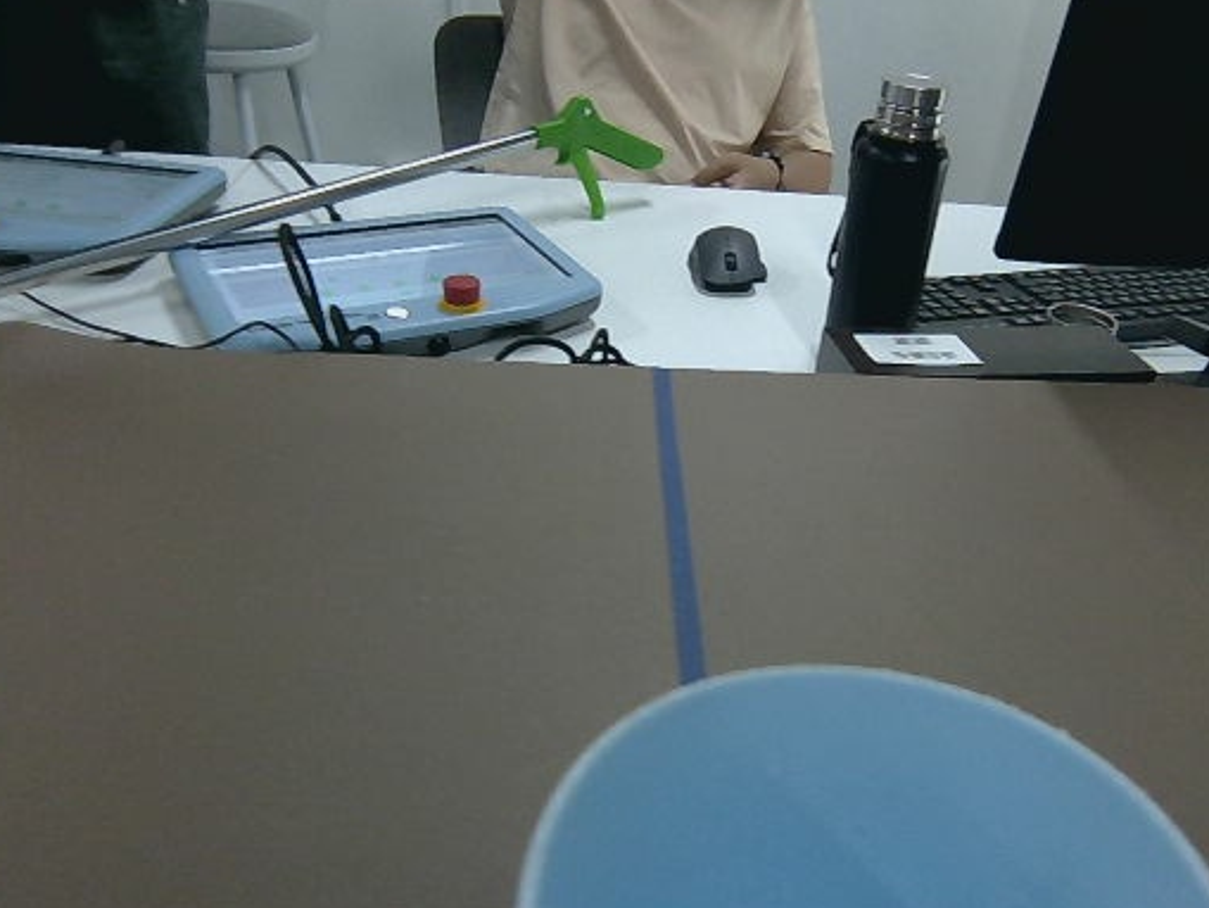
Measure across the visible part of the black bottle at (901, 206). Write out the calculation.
Actual size ≈ 6.5 cm
Edge pixels: (849, 196), (938, 213)
Size in pixels = √((938 - 849)² + (213 - 196)²) = 91 px
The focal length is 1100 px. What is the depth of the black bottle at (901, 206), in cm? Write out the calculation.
Distance = focal length × actual size / size in pixels = 1100 × 6.5 / 91 = 78.6 cm
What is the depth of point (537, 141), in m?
1.061
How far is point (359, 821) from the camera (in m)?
0.331
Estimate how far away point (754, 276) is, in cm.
100.7
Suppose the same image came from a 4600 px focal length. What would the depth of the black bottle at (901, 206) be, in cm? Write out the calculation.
Distance = focal length × actual size / size in pixels = 4600 × 6.5 / 91 = 328.6 cm
